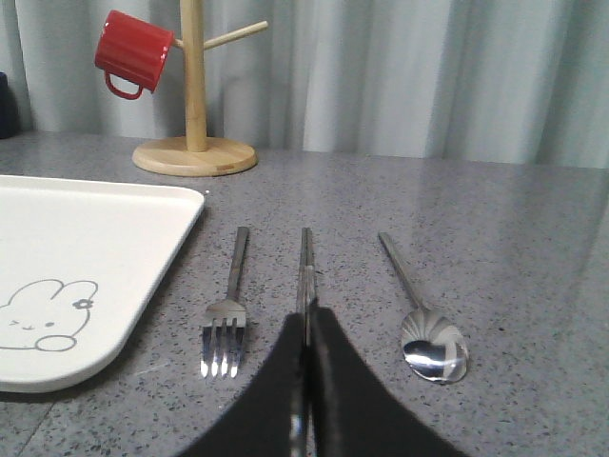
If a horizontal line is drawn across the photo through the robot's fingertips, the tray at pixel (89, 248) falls above it.
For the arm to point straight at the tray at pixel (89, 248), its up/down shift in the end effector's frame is 0.075 m down.
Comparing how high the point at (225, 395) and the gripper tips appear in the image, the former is lower.
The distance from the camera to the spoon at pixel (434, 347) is 0.258 m.
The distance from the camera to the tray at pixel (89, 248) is 0.354 m.
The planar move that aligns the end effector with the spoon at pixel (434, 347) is 0.069 m to the right and 0.087 m down.
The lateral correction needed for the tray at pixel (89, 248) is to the left.
